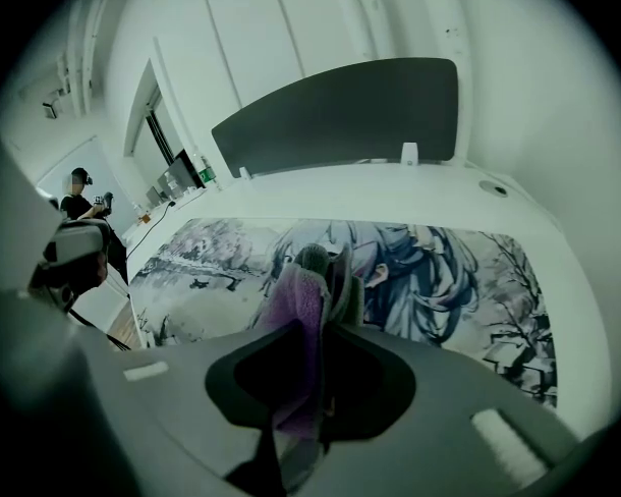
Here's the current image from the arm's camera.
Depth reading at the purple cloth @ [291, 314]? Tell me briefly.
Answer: The purple cloth @ [291, 314] sits about 4.1 inches away.
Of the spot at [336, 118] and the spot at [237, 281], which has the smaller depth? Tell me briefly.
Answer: Closer: the spot at [237, 281]
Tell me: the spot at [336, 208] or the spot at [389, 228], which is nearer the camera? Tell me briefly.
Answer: The spot at [389, 228] is nearer the lens.
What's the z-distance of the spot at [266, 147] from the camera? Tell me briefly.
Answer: That's 17.9 inches.
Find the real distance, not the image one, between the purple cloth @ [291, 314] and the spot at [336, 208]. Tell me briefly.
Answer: They're about 7.8 inches apart.
